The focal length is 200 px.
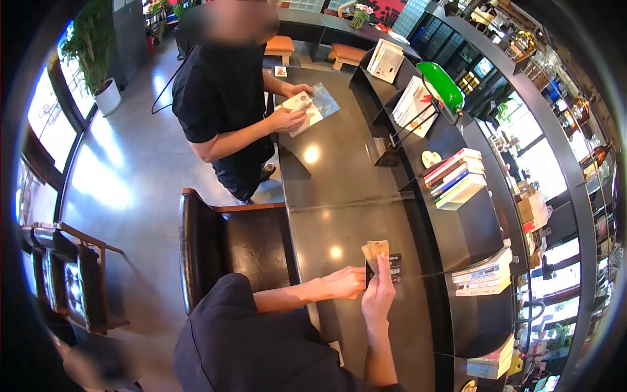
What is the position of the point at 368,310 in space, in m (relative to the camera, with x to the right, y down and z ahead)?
(0.097, 0.242, 0.374)

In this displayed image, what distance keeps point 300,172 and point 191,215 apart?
0.449 m

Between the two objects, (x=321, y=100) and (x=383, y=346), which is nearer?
(x=383, y=346)

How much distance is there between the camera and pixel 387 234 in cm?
95.5

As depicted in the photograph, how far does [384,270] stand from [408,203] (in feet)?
1.956

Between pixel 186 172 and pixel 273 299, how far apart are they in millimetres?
1709

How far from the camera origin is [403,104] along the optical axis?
33.24 inches

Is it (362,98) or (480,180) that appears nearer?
(480,180)

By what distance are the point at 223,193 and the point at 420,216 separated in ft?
5.013

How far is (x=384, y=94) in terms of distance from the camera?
40.56 inches

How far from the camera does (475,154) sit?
24.41 inches

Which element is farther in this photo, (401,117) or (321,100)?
(401,117)

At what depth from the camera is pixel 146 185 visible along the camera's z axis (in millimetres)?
1263

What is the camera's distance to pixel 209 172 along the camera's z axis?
5.547 feet

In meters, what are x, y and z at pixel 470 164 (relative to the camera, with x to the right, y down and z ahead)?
(0.549, -0.125, 0.597)

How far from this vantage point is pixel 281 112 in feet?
1.895

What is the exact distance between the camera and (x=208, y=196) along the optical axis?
4.805 feet

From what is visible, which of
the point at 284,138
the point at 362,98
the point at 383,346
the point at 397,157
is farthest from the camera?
the point at 362,98

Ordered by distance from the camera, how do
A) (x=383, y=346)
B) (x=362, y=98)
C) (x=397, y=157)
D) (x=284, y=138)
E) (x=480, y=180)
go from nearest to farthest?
(x=383, y=346), (x=480, y=180), (x=284, y=138), (x=397, y=157), (x=362, y=98)

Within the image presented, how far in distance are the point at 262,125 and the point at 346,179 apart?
476mm

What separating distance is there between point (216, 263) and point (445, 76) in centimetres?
107.1

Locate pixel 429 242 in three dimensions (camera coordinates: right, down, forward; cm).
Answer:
(50.9, 21.3, 85.6)

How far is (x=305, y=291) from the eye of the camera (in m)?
0.443
